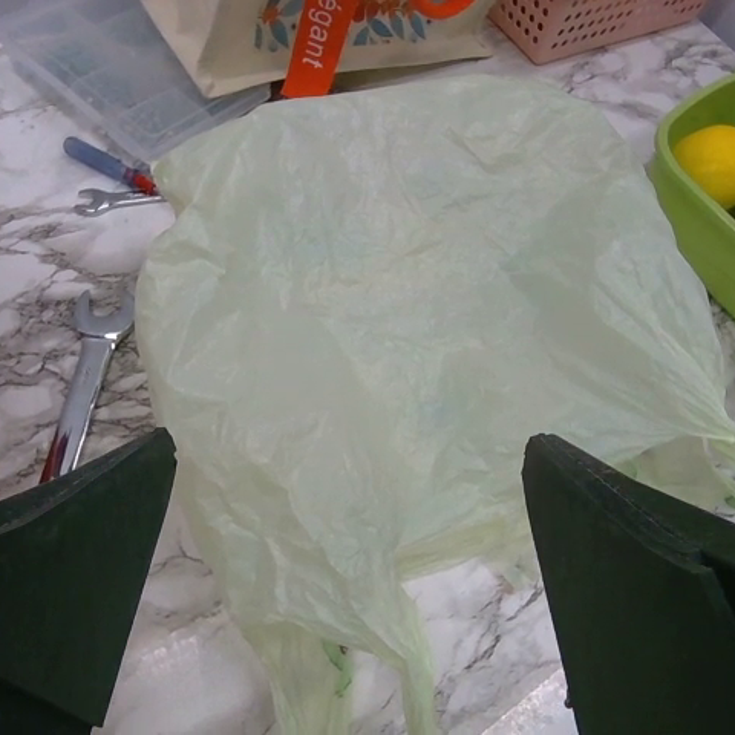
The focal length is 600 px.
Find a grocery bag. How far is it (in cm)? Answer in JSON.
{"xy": [408, 279], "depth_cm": 42.3}
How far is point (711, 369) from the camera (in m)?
0.343
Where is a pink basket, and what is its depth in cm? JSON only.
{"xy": [550, 29], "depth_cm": 61.2}
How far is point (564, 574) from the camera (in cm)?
13.0
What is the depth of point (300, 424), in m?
0.320
